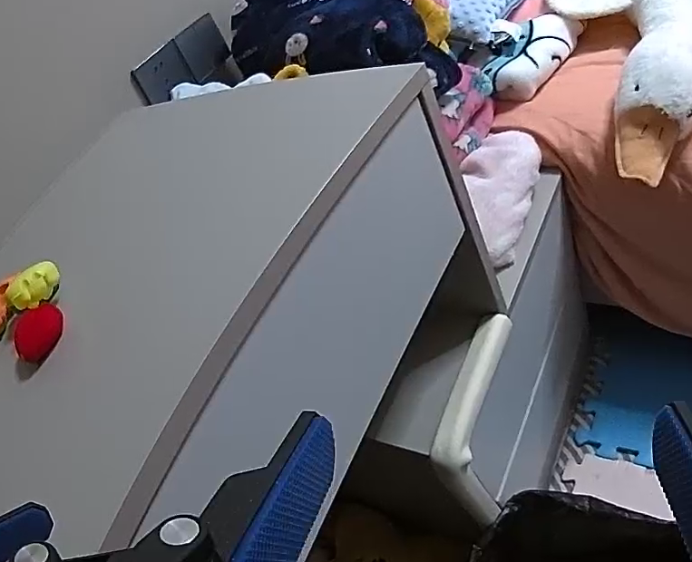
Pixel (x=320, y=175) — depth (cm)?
Roughly 36.7 centimetres.
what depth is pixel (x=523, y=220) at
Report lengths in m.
Roughly 0.704 metres.
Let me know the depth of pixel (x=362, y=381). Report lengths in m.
Roughly 0.418 metres.
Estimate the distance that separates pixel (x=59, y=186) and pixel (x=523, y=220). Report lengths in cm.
Roughly 60.8 centimetres.
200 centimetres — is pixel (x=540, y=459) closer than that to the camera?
Yes.
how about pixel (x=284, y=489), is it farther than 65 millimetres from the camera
Yes.
